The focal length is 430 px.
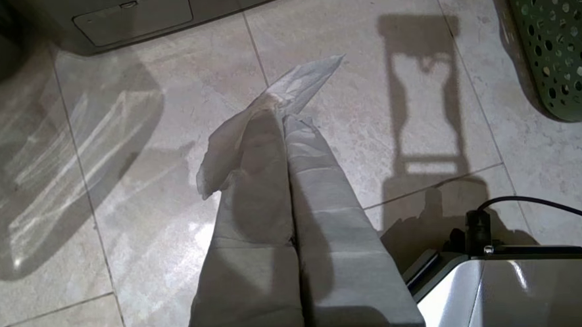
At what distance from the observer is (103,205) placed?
2.056 feet

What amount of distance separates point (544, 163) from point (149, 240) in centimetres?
63.5

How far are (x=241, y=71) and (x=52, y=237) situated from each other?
15.23 inches

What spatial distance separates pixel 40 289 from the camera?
0.60 meters

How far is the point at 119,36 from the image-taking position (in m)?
0.61

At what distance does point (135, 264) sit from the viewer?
2.047 ft

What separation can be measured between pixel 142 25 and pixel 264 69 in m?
0.20

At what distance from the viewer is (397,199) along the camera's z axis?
68.8 centimetres

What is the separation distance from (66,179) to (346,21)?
516mm

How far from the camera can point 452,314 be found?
472 millimetres

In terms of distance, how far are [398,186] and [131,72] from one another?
461mm

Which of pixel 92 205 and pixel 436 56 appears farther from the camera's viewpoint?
pixel 436 56

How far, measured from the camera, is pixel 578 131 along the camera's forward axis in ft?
2.43

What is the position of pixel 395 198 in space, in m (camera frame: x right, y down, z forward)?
(0.160, 0.054, 0.688)

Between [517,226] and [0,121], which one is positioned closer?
[0,121]

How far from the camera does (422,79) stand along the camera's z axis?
0.72 metres

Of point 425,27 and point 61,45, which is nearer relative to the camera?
point 61,45

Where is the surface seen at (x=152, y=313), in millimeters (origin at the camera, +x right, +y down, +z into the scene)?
(-205, 223, 620)

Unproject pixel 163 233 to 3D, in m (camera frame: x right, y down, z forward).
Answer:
(-0.194, 0.106, 0.635)

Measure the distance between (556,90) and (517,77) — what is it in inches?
2.64

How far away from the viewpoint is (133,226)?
629 millimetres
